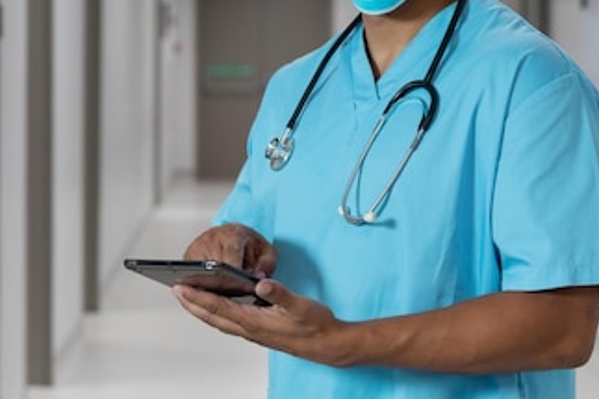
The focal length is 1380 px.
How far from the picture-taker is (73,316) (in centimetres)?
680

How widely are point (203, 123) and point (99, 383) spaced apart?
10.3m

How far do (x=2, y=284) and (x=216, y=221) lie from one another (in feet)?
10.2

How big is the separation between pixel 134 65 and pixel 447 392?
857 centimetres

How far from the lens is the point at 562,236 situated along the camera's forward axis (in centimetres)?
136

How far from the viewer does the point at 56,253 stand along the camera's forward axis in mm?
6065

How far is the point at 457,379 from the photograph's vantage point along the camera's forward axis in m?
1.47

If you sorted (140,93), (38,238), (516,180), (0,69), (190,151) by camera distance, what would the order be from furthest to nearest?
(190,151)
(140,93)
(38,238)
(0,69)
(516,180)

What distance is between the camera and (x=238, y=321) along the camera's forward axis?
4.40 ft

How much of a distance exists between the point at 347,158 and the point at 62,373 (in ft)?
16.1

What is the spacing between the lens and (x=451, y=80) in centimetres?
147

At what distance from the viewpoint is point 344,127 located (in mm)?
1546

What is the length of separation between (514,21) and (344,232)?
0.30m

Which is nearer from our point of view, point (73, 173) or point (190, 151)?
point (73, 173)

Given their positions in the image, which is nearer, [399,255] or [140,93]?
[399,255]

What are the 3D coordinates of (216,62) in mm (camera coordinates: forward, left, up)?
(16134, 974, 1602)

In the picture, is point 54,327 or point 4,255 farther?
point 54,327

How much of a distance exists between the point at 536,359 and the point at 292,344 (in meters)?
0.24

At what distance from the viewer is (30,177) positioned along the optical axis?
5.73m

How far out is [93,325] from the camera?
7417 mm

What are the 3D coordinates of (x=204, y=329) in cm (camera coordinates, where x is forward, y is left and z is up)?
(733, 50, -68)

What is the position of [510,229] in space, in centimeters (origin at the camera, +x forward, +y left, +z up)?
(138, -21, -3)

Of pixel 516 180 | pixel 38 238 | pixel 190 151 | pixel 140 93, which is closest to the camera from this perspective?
pixel 516 180
